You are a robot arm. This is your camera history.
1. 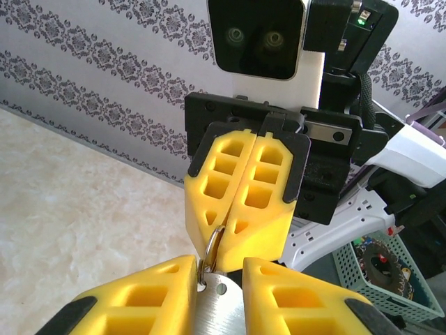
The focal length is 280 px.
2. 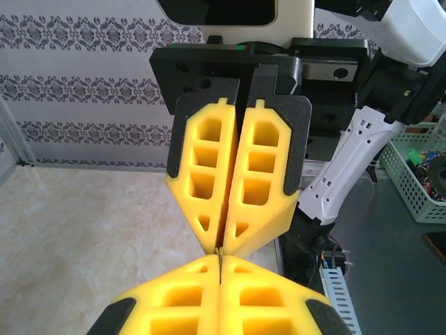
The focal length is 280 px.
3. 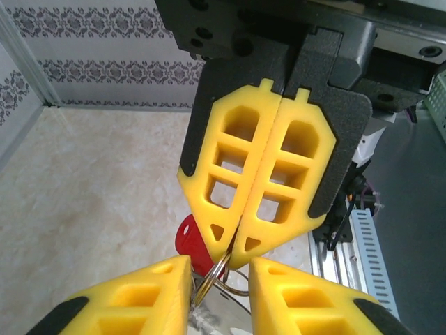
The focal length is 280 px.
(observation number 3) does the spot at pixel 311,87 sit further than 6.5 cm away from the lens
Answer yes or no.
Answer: yes
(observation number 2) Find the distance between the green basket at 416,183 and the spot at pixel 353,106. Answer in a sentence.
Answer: The distance is about 64.8 cm.
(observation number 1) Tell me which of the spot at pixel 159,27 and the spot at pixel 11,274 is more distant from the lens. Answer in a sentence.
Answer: The spot at pixel 159,27 is further away.
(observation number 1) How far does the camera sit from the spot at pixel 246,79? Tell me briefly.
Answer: Roughly 16.2 cm.
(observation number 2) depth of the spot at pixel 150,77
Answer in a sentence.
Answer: The camera is 66.6 cm from the spot at pixel 150,77.
